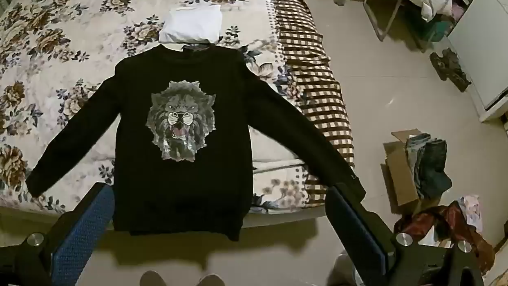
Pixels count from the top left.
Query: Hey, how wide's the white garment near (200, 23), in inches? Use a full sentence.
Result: The white garment near (200, 23) is roughly 8.4 inches across.
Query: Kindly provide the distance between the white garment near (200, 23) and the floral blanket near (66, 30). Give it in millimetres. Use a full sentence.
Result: Taking depth into account, the white garment near (200, 23) and the floral blanket near (66, 30) are 609 millimetres apart.
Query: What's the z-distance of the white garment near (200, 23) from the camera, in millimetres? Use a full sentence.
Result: The estimated depth of the white garment near (200, 23) from the camera is 896 millimetres.
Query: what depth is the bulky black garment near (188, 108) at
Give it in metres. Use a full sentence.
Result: Looking through the camera, the bulky black garment near (188, 108) is about 0.729 metres away.
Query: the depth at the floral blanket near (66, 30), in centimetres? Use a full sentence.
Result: The camera is separated from the floral blanket near (66, 30) by 93.1 centimetres.
